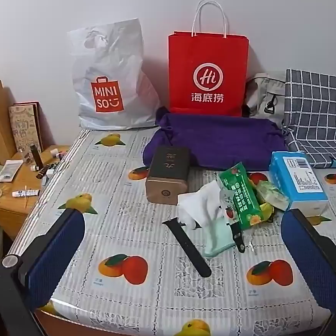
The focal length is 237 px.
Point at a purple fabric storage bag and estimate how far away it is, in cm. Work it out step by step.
Pixel: (214, 140)
Opposite edges: (150, 138), (287, 147)
Size in pixels = √((287 - 150)² + (147 - 138)²) = 137 px
Physical size ≈ 36.7 cm
Distance from the camera = focal length × physical size / size in pixels = 237 × 36.7 / 137 = 63.5 cm
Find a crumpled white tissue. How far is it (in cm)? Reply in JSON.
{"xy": [201, 207], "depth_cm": 38.8}
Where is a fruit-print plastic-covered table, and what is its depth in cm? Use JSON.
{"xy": [118, 195], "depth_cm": 48.5}
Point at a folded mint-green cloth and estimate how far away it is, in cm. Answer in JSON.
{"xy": [218, 239], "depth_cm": 38.2}
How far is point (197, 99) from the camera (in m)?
0.706
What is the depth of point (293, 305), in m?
0.280
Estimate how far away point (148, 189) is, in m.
0.455
